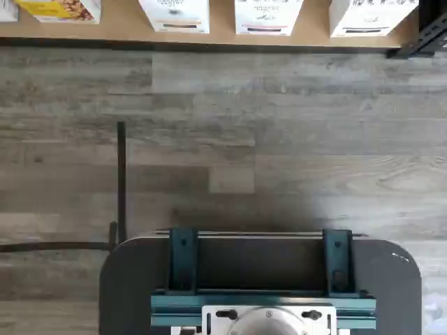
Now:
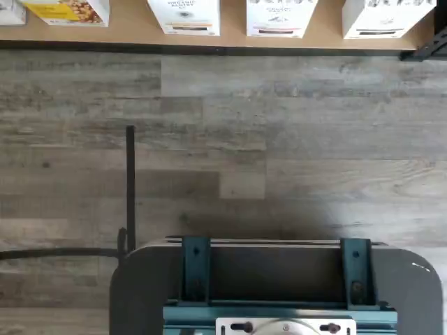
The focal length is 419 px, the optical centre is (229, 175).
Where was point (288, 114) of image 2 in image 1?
[277, 110]
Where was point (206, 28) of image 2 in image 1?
[195, 26]
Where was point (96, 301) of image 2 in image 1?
[87, 294]
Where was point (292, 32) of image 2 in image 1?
[280, 30]
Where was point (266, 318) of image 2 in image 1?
[250, 306]
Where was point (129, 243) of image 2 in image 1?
[120, 236]
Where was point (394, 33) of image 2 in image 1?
[379, 31]
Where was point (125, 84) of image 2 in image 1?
[116, 80]
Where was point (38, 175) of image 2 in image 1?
[30, 170]
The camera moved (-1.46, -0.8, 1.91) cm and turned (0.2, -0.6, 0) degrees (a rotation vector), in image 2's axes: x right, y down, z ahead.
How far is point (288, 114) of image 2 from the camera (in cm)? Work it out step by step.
Match in image 1: (277, 110)
Lens distortion: small
Corrected for the turn = (277, 110) rotated by (-0.2, 0.6, 0) degrees = (281, 111)
Shift in x = 281 - 288 = -7 px, too small to triangulate
Estimated depth ≈ 97.2 cm
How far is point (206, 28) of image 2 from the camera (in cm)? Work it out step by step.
Match in image 1: (195, 26)
Lens distortion: small
Corrected for the turn = (195, 26) rotated by (-0.2, 0.6, 0) degrees = (199, 28)
Shift in x = 199 - 206 = -7 px, too small to triangulate
Estimated depth ≈ 86.9 cm
